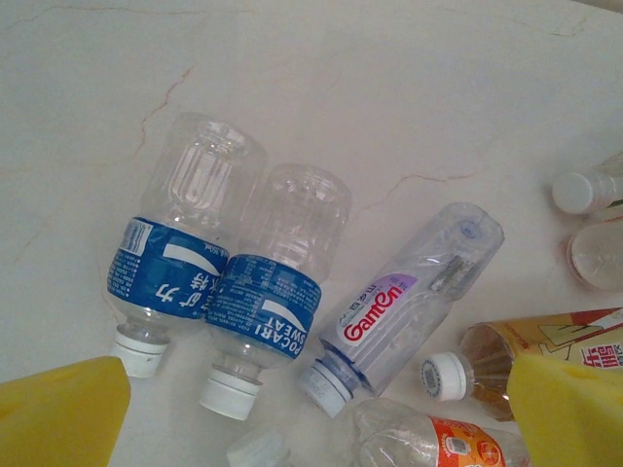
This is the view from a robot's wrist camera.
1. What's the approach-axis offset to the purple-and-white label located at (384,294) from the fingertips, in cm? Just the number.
13.5
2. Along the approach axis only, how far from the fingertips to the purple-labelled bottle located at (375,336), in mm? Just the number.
113
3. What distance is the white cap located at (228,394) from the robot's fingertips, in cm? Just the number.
13.9
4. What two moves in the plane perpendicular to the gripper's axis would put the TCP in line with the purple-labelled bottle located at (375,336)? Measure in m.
right: 0.036, down: 0.085
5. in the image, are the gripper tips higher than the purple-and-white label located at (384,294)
no
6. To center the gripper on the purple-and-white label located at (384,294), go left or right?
right
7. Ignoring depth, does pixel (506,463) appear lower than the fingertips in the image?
yes
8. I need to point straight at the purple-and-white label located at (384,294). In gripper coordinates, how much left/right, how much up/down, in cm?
right: 4.3, down: 7.0
